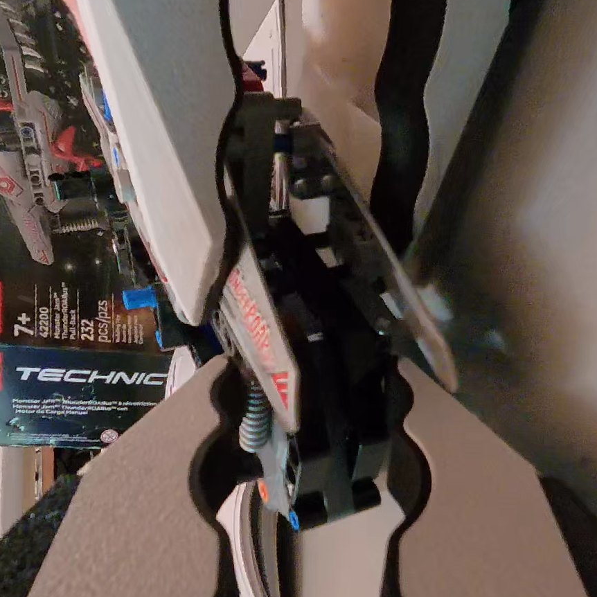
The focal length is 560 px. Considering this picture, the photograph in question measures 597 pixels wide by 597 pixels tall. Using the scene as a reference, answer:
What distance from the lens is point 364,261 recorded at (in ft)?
0.444

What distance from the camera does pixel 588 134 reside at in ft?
0.398

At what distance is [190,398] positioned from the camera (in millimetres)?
113

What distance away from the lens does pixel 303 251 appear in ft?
0.475

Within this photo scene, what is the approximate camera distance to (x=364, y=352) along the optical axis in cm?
12.4

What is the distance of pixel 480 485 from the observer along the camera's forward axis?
0.087 meters
